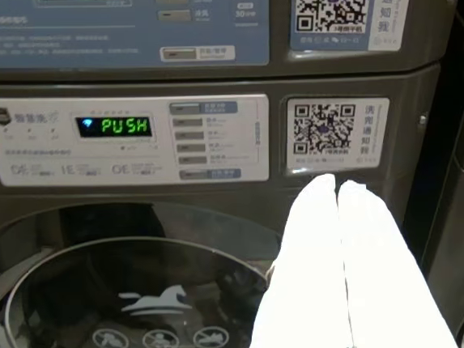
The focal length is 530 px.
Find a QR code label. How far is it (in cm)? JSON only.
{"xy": [336, 127], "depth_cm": 54.0}
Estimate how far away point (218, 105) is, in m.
0.505
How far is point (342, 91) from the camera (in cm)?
51.0
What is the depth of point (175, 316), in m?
0.771
